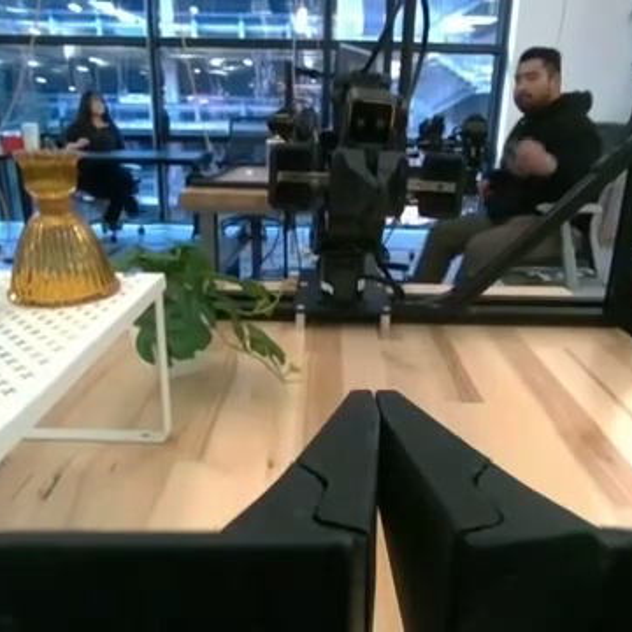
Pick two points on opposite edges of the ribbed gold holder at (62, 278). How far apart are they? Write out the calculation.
Real size: about 9.8 cm
Edge pixels: (64, 151), (64, 304)
Size in the image = 304 - 151 = 153 px
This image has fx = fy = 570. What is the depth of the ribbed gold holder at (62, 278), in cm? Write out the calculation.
Depth = focal length * real size / size in the image = 570 * 9.8 / 153 = 36.5 cm
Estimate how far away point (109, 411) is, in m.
0.520
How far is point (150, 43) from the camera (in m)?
4.032
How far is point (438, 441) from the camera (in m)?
0.082
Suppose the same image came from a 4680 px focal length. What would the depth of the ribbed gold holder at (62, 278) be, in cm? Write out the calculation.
Depth = focal length * real size / size in the image = 4680 * 9.8 / 153 = 299.8 cm
